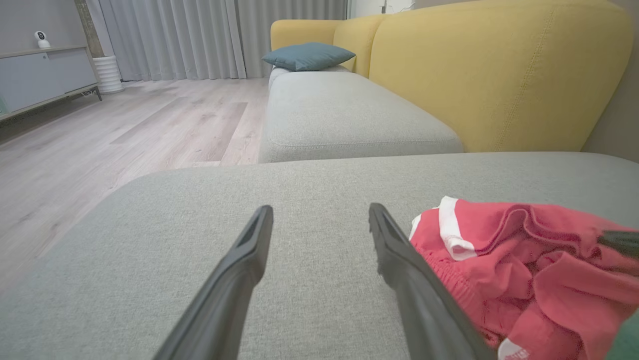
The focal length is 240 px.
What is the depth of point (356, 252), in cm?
25.0
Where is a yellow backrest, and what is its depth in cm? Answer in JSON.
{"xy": [509, 65], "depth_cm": 56.2}
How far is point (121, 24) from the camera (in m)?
2.892
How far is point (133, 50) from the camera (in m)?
3.065
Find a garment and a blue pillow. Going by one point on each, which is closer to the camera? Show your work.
Garment: at (542, 285), depth: about 15.4 cm
Blue pillow: at (311, 56), depth: about 154.9 cm
Compare the depths: 15.4 < 154.9
Closer to the camera: garment
